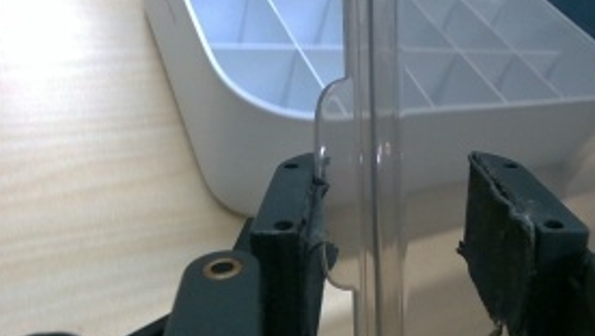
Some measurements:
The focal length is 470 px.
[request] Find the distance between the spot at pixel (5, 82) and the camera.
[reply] 268 millimetres.
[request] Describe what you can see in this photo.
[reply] Two dark gripper fingers with worn, frayed pads reach in from the bottom, with a clear plastic piece standing upright between them. Behind it, a white container divided into compartments sits on a pale wood-grain surface.
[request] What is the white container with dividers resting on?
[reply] A light wooden surface
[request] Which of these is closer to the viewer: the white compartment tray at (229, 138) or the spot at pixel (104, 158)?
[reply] The white compartment tray at (229, 138).
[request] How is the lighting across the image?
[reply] It is uneven, with a very bright, washed-out area at the upper left and dimmer tones toward the right.
